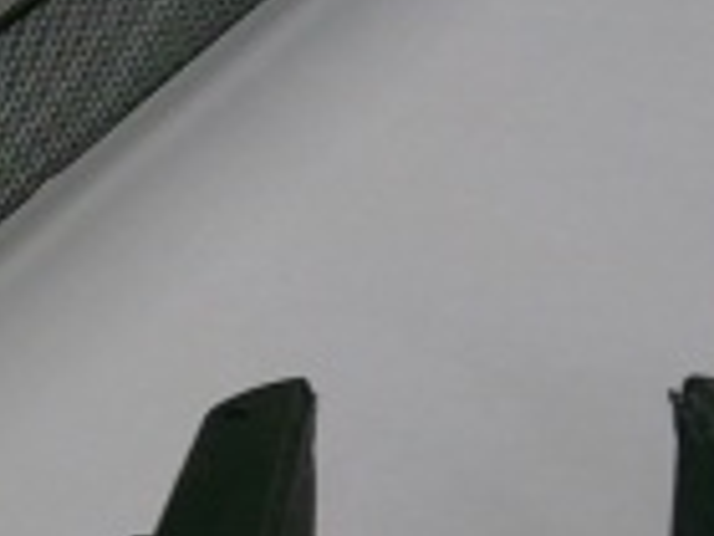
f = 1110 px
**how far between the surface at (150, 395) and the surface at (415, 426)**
approximately 70 mm

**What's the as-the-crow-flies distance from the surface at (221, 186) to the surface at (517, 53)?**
approximately 93 mm

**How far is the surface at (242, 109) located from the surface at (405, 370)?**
approximately 111 mm

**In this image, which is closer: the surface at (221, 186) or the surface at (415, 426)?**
the surface at (415, 426)

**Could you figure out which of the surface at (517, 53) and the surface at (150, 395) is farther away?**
the surface at (517, 53)

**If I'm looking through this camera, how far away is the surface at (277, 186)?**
approximately 317 mm

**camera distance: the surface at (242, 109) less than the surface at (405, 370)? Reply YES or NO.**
NO

